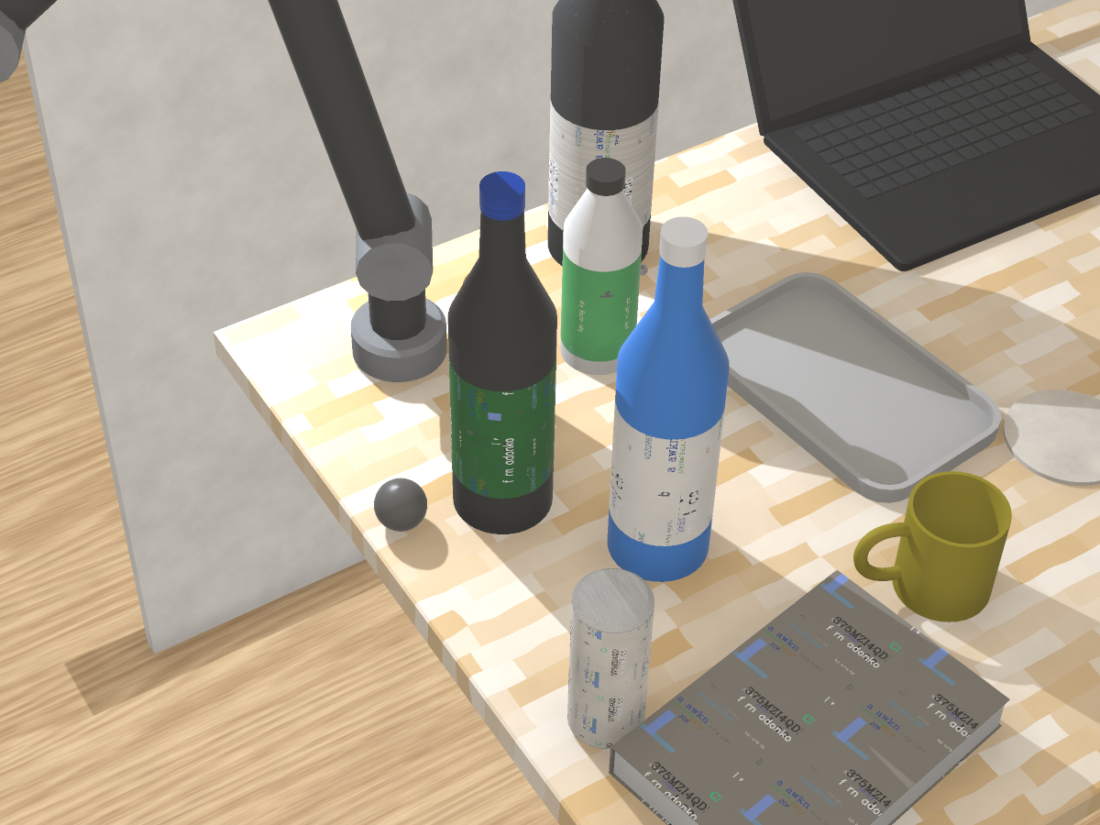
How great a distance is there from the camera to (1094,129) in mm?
1801

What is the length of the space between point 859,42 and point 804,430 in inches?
18.65

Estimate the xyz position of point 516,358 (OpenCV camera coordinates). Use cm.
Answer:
(-2.3, -3.7, 132.9)

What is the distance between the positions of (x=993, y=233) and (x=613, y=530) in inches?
19.87

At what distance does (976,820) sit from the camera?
1.29 m

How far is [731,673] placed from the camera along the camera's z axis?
1.33 meters

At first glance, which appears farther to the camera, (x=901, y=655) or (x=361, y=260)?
(x=361, y=260)

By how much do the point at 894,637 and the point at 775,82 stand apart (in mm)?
627

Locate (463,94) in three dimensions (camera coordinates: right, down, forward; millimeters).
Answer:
(-93, -339, 2082)

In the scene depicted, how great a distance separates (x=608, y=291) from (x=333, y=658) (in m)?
1.00

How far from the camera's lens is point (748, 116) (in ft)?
7.75

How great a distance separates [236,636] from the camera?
2404 mm

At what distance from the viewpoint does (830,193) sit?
1.73 m

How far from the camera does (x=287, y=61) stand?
1924mm

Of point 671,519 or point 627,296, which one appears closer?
point 671,519

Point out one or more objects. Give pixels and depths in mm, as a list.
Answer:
- mug (938, 563): 1363 mm
- ball (401, 504): 1428 mm

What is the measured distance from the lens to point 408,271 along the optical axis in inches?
58.63

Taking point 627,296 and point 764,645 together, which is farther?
point 627,296
